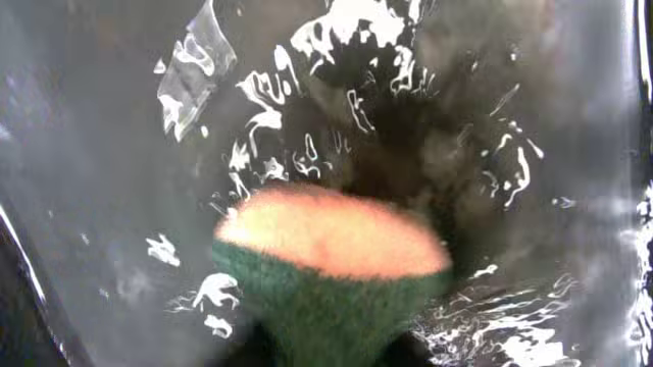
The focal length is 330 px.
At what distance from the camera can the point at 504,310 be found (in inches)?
3.64

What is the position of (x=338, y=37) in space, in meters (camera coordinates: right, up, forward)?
(0.003, 0.034, 0.077)

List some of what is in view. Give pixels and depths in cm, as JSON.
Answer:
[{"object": "black tray", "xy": [102, 153], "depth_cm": 9.0}]

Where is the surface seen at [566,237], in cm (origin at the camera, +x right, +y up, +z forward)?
(6.3, -1.4, 8.5)

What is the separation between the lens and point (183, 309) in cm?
10.2

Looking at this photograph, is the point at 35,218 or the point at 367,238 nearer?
the point at 367,238

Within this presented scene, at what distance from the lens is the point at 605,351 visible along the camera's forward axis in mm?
93

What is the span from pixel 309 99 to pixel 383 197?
3.1cm

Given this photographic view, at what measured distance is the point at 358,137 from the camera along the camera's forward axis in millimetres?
83

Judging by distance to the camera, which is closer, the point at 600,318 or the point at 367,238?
the point at 367,238

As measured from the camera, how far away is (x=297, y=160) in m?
0.086

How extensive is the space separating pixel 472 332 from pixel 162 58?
0.113m

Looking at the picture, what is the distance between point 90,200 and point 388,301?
0.087 m

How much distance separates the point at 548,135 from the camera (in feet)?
0.258

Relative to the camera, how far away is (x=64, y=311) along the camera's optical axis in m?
0.105

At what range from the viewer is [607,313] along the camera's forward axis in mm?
89

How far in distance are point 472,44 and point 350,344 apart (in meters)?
0.071
